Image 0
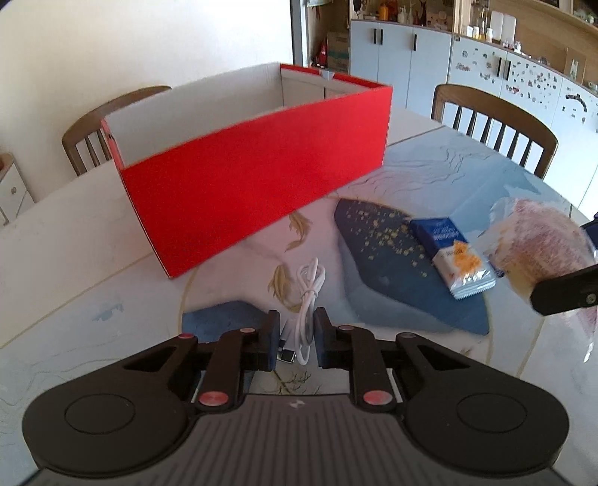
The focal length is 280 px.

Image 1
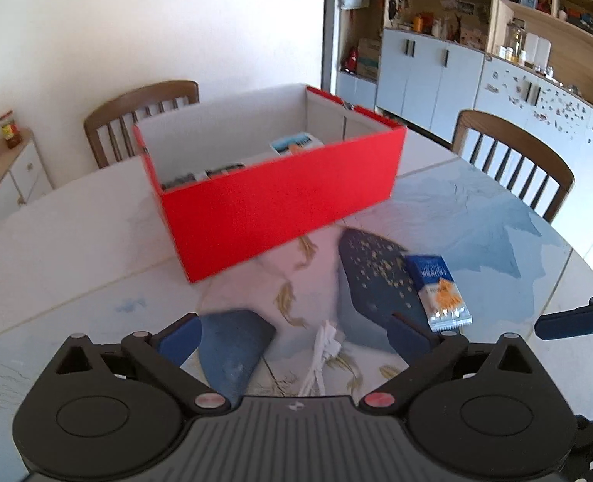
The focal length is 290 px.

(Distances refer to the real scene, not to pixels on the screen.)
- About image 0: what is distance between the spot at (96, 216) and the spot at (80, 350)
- 19.3 cm.
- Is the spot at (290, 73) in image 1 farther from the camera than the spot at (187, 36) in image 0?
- Yes.
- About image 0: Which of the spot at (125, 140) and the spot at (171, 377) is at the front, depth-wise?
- The spot at (171, 377).
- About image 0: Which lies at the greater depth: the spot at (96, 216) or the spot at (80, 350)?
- The spot at (96, 216).
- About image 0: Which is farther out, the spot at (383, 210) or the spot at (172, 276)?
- The spot at (383, 210).
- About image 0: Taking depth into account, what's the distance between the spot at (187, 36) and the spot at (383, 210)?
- 105.3 cm.
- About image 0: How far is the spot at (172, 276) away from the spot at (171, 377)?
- 16.7 cm.
